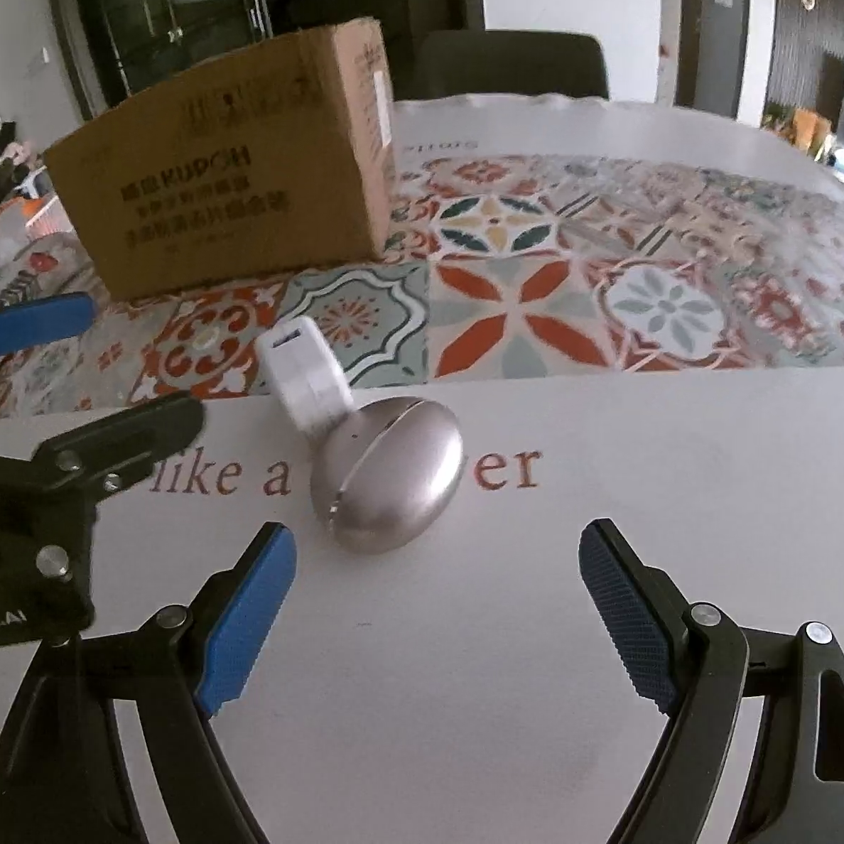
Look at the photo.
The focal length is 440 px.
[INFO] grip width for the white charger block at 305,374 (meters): 0.026
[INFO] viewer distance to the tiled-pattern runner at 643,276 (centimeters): 23.8
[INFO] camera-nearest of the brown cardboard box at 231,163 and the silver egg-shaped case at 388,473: silver egg-shaped case
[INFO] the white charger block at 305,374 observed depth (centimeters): 15.1
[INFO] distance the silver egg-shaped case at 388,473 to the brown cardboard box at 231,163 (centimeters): 20.2
